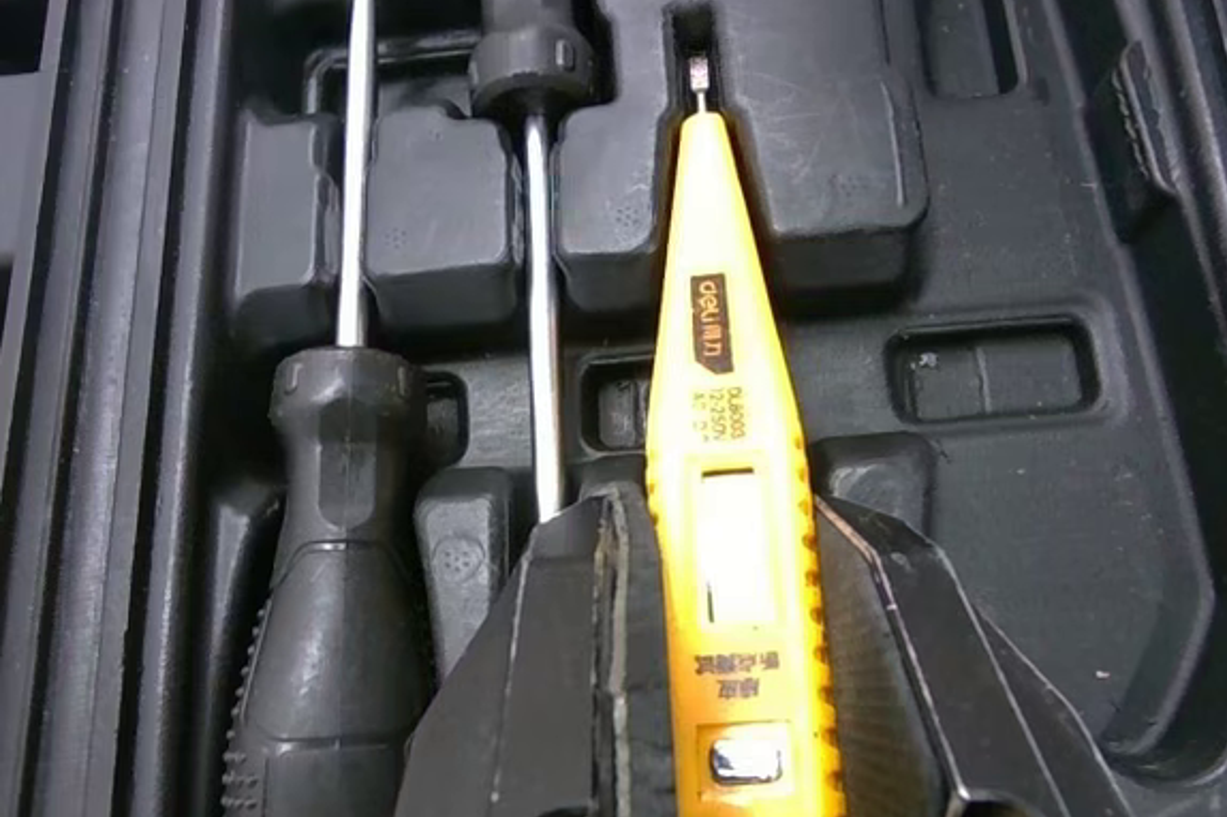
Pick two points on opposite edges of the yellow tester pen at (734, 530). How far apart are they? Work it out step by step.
Physical size ≈ 1.7 cm
Endpoints: (660, 536), (813, 524)
Size in the image = √((813 − 660)² + (536 − 524)²) = 153 px
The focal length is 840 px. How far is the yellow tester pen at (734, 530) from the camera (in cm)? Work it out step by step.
Depth = focal length × physical size / size in the image = 840 × 1.7 / 153 = 9.3 cm
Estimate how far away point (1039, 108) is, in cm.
11.7
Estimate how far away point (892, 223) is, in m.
0.102
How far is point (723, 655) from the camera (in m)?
0.085
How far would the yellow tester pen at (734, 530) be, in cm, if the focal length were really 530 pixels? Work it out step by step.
Depth = focal length × physical size / size in the image = 530 × 1.7 / 153 = 5.9 cm
